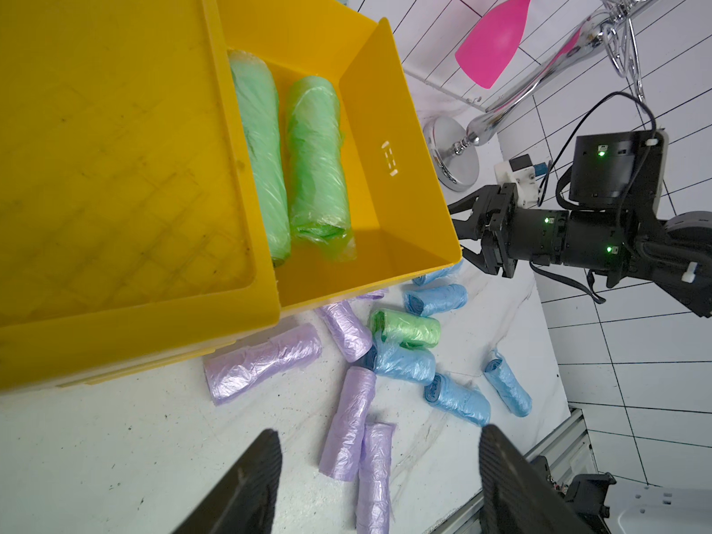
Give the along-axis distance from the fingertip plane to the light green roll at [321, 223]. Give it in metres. 0.114 metres from the fingertips.
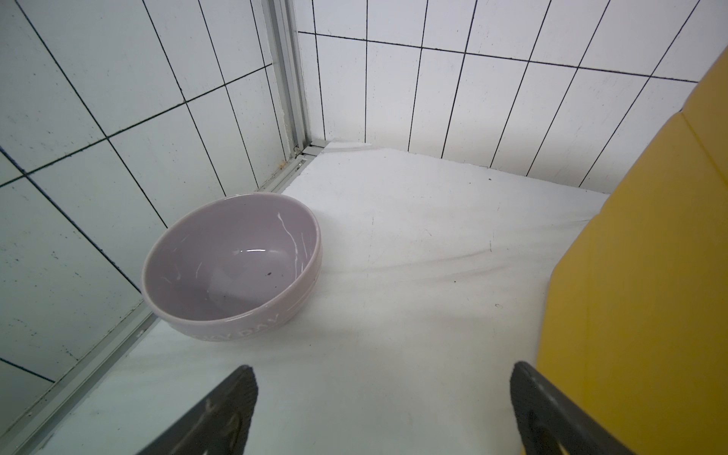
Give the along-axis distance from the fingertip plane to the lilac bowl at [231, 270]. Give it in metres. 0.117 metres from the fingertips.
